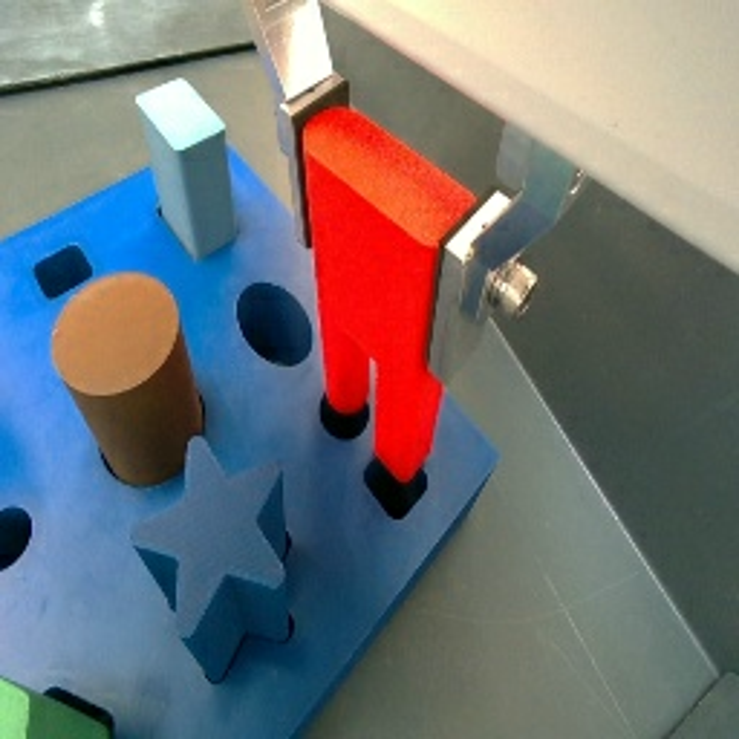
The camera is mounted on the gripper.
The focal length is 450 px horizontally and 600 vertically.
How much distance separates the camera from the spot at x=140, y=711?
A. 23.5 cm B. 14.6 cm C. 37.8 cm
B.
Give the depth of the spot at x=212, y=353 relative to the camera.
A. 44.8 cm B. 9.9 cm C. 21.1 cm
C.
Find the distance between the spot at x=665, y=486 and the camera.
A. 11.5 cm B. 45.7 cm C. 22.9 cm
C.
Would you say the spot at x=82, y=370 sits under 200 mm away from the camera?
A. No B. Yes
B.
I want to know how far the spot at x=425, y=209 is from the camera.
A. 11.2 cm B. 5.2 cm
A.
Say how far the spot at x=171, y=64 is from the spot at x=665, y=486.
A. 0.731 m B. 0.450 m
B.
